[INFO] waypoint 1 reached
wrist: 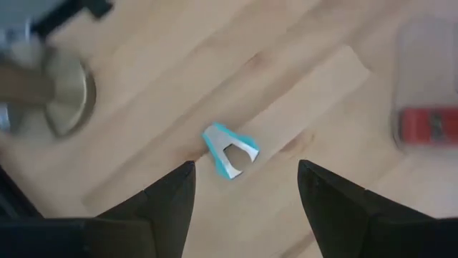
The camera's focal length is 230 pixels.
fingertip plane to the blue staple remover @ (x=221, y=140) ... 112 millimetres
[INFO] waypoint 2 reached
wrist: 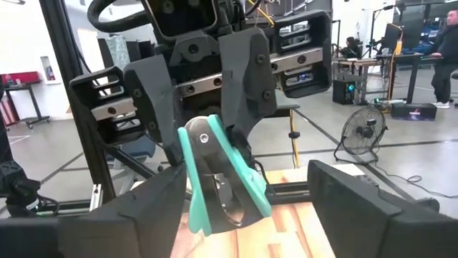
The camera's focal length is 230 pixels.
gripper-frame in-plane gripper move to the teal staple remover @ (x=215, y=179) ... 16 millimetres left, 3 millimetres down
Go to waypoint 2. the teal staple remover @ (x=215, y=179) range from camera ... 107 millimetres
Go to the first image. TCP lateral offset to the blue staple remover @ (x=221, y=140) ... 16 millimetres left
